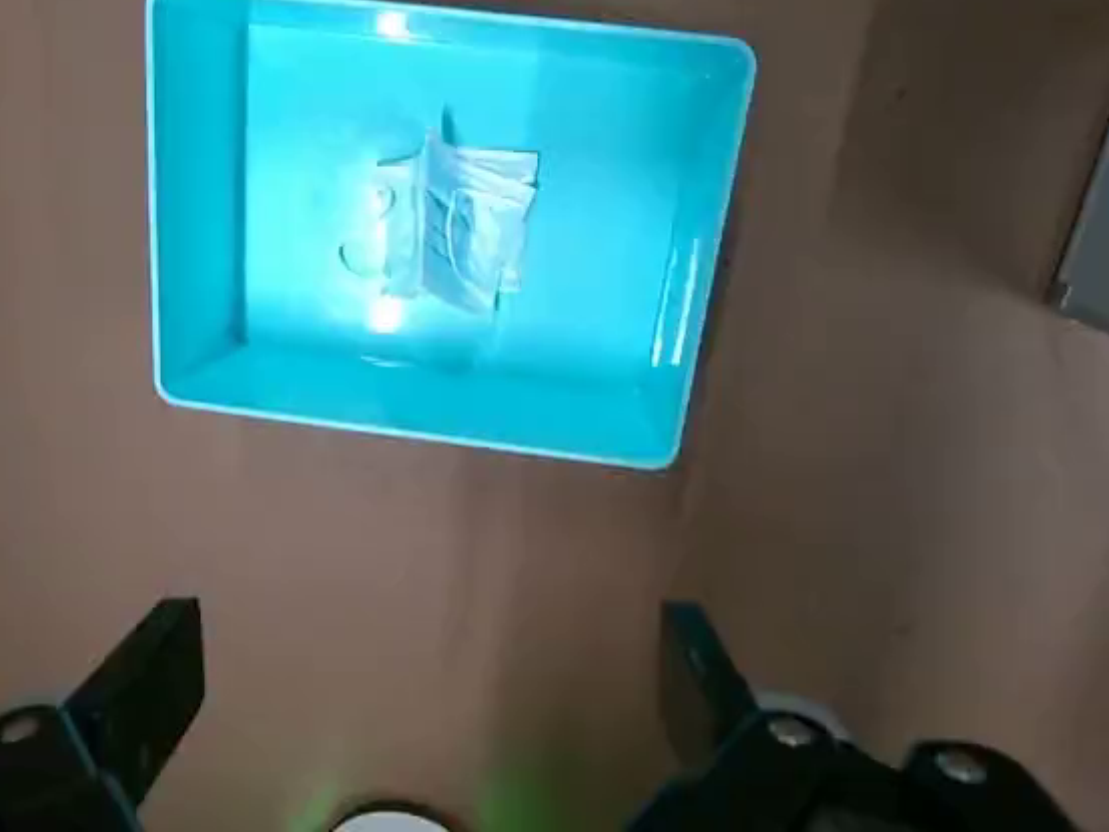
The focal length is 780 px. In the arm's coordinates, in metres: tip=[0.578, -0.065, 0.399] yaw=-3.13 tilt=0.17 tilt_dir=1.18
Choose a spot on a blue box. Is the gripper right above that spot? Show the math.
Blue box: at (283, 95)
Going straight down, the gripper lands at: (513, 275)
Error right in the picture ≈ -0.151 m
Error up in the picture ≈ 0.118 m
Picture right, in the arm's axes = (cos(yaw), sin(yaw)) = (cos(-3.13), sin(-3.13)) = (-1.000, -0.012)
Picture up, in the arm's axes = (-sin(yaw), cos(yaw)) = (0.012, -1.000)
Move = error right × picture right + error up × picture up = -0.151 × (-1.000, -0.012) + 0.118 × (0.012, -1.000) = (0.152, -0.116) m
New position = tip + move = (0.578, -0.065) + (0.152, -0.116) = (0.730, -0.181) m
Distance to move = √(0.152² + (-0.116)²) = 0.191 m
Lined up (within 0.02 m)? 0.191 ≥ 0.02, so no
